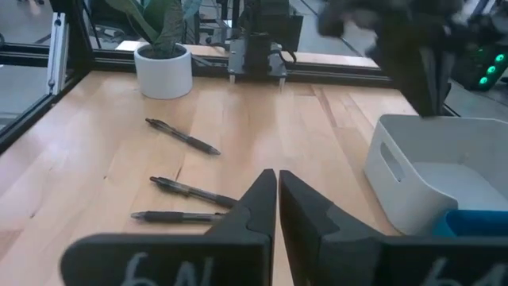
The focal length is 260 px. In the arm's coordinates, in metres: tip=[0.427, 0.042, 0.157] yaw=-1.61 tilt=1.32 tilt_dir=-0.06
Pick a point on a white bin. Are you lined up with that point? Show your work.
White bin: pixel (436, 168)
Spot straight below the gripper: below the picture
Error right in the picture ≈ 0.280 m
Error up in the picture ≈ 0.213 m
Picture right, in the arm's axes = (cos(yaw), sin(yaw)) = (cos(-1.61), sin(-1.61)) = (-0.039, -0.999)
Picture up, in the arm's axes = (-sin(yaw), cos(yaw)) = (0.999, -0.039)
Move = error right × picture right + error up × picture up = 0.280 × (-0.039, -0.999) + 0.213 × (0.999, -0.039) = (0.202, -0.288) m
New position = tip + move = (0.427, 0.042) + (0.202, -0.288) = (0.629, -0.246) m
Distance to move = √(0.202² + (-0.288)²) = 0.352 m
Lined up (within 0.02 m)? 0.352 ≥ 0.02, so no
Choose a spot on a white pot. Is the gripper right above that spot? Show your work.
White pot: pixel (164, 75)
Spot straight below the gripper: below the picture
Error right in the picture ≈ -0.159 m
Error up in the picture ≈ 0.350 m
Picture right, in the arm's axes = (cos(yaw), sin(yaw)) = (cos(-1.61), sin(-1.61)) = (-0.039, -0.999)
Picture up, in the arm's axes = (-sin(yaw), cos(yaw)) = (0.999, -0.039)
Move = error right × picture right + error up × picture up = -0.159 × (-0.039, -0.999) + 0.350 × (0.999, -0.039) = (0.356, 0.145) m
New position = tip + move = (0.427, 0.042) + (0.356, 0.145) = (0.783, 0.187) m
Distance to move = √(0.356² + 0.145²) = 0.384 m
Lined up (within 0.02 m)? 0.384 ≥ 0.02, so no
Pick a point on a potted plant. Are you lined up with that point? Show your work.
Potted plant: pixel (155, 19)
Spot straight below the gripper: below the picture
Error right in the picture ≈ -0.162 m
Error up in the picture ≈ 0.351 m
Picture right, in the arm's axes = (cos(yaw), sin(yaw)) = (cos(-1.61), sin(-1.61)) = (-0.039, -0.999)
Picture up, in the arm's axes = (-sin(yaw), cos(yaw)) = (0.999, -0.039)
Move = error right × picture right + error up × picture up = -0.162 × (-0.039, -0.999) + 0.351 × (0.999, -0.039) = (0.357, 0.148) m
New position = tip + move = (0.427, 0.042) + (0.357, 0.148) = (0.784, 0.190) m
Distance to move = √(0.357² + 0.148²) = 0.386 m
Lined up (within 0.02 m)? 0.386 ≥ 0.02, so no
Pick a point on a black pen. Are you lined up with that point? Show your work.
Black pen: pixel (157, 124)
Spot straight below the gripper: below the picture
Error right in the picture ≈ -0.153 m
Error up in the picture ≈ 0.266 m
Picture right, in the arm's axes = (cos(yaw), sin(yaw)) = (cos(-1.61), sin(-1.61)) = (-0.039, -0.999)
Picture up, in the arm's axes = (-sin(yaw), cos(yaw)) = (0.999, -0.039)
Move = error right × picture right + error up × picture up = -0.153 × (-0.039, -0.999) + 0.266 × (0.999, -0.039) = (0.272, 0.142) m
New position = tip + move = (0.427, 0.042) + (0.272, 0.142) = (0.699, 0.184) m
Distance to move = √(0.272² + 0.142²) = 0.307 m
Lined up (within 0.02 m)? 0.307 ≥ 0.02, so no
